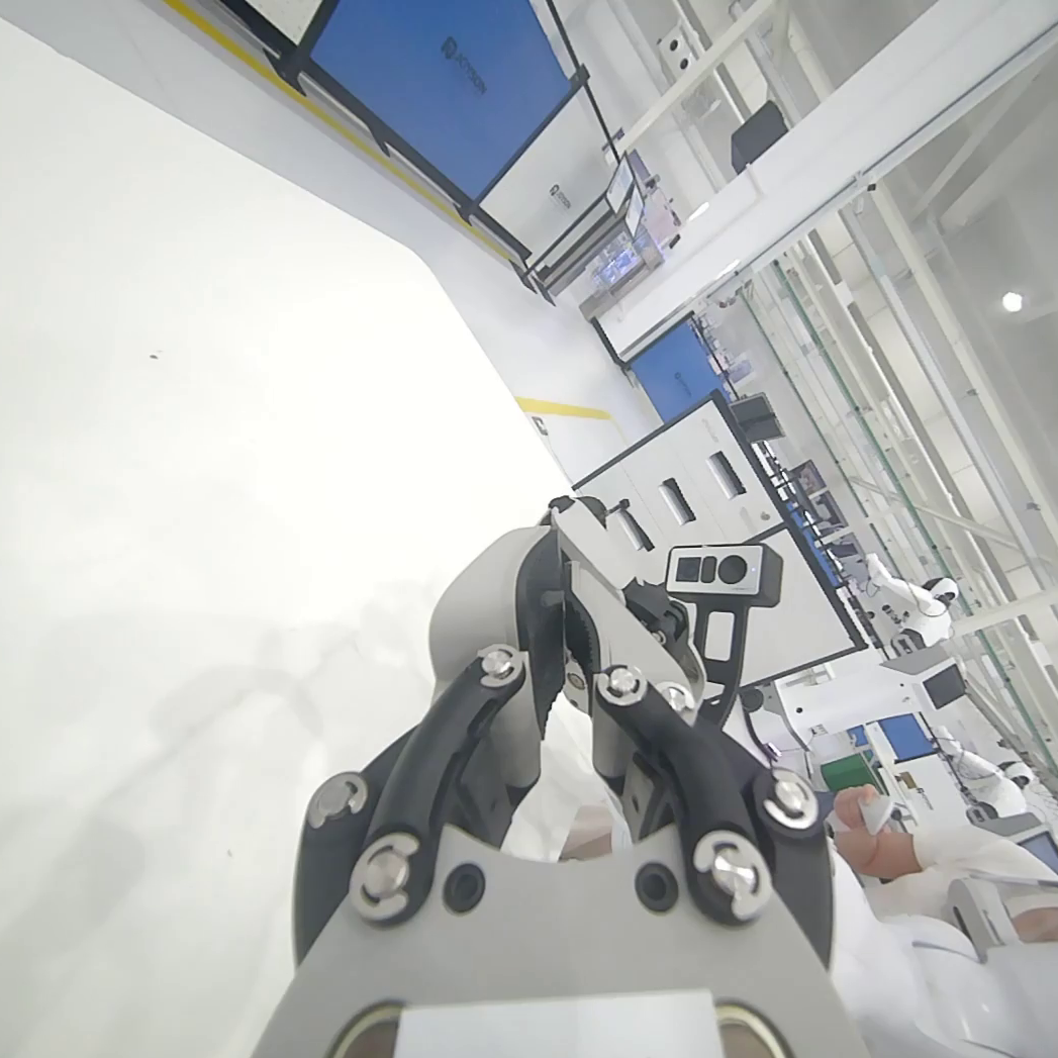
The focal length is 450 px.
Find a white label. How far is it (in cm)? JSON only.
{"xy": [633, 1028], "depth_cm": 4.5}
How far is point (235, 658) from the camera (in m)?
0.20
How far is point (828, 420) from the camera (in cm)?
419.6
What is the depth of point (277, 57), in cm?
180.4
